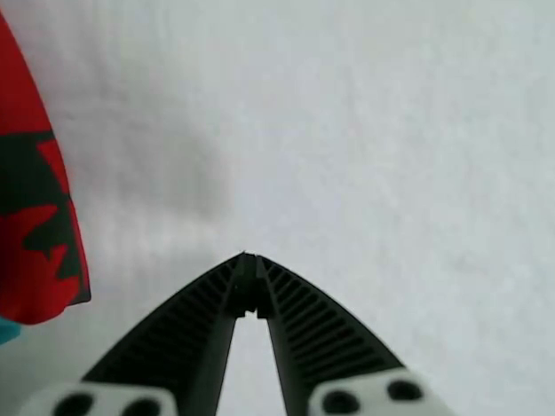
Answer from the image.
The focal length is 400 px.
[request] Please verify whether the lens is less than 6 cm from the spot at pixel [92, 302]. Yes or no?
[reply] No
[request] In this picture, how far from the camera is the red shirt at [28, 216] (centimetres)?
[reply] Somewhere near 10.9 cm.
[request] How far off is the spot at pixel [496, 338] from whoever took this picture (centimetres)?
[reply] About 17.0 cm.
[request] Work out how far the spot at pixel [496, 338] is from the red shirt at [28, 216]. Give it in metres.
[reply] Best guess: 0.177 m.
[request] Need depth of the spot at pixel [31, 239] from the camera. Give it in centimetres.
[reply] Close to 11.0 cm.
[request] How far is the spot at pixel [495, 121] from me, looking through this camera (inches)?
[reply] Estimated at 5.0 in.
